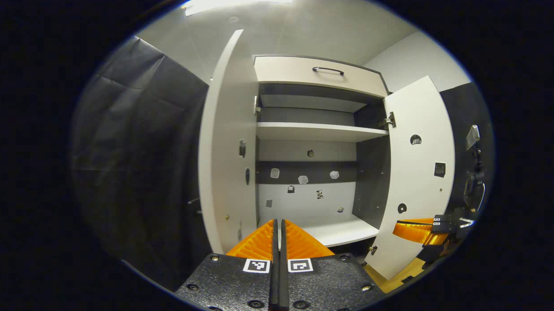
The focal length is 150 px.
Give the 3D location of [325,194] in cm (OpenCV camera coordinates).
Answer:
(9.4, 8.5, 25.7)

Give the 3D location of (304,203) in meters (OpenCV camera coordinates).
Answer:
(0.053, 0.105, 0.256)

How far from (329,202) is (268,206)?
0.390 feet

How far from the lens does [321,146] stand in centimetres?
25.4

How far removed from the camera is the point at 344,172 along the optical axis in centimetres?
25.6

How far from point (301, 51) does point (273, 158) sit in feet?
1.096

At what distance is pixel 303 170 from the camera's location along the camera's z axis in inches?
10.09

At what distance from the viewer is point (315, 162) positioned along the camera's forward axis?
0.839 ft

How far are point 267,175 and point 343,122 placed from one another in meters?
0.185

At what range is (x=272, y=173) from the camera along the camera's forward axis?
0.837ft

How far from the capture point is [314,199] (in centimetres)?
25.7

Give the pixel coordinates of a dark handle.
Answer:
(328, 70)

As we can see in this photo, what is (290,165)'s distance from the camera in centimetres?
25.5

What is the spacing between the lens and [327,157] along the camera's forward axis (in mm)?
255

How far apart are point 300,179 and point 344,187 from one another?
0.095 m
